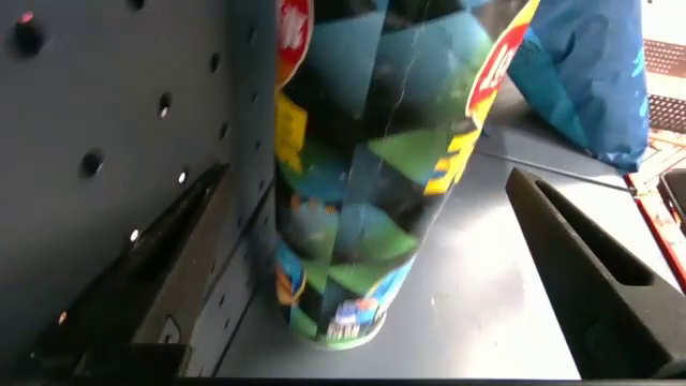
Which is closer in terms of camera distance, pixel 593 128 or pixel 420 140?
pixel 420 140

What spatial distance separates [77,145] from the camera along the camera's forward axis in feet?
0.208

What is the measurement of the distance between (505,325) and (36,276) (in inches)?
8.61

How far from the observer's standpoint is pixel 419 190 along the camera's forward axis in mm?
112

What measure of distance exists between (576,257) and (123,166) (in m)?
0.109

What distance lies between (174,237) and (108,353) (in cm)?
3.4

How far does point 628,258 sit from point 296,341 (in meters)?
0.144

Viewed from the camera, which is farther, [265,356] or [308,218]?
[265,356]

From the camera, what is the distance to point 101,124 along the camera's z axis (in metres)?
0.067

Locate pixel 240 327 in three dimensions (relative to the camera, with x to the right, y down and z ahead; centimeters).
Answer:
(-5.1, 6.5, 17.5)

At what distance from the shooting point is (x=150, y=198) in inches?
3.48

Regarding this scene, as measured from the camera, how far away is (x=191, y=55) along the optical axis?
90 millimetres

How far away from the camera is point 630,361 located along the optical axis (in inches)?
2.79

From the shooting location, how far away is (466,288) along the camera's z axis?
21.7 centimetres

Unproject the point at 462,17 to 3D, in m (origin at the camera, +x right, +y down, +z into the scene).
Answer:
(0.025, -0.038, 0.073)

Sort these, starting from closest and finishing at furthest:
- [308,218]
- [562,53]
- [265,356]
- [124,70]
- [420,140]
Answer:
[124,70] < [420,140] < [308,218] < [265,356] < [562,53]

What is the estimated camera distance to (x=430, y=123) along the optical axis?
92 mm

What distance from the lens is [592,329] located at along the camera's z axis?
0.267 feet

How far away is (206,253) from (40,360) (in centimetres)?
4.3

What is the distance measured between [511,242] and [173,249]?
0.240m

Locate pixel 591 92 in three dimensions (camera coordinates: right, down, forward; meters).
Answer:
(0.228, -0.096, 0.319)

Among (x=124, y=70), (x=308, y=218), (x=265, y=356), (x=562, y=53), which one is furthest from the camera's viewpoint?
(x=562, y=53)
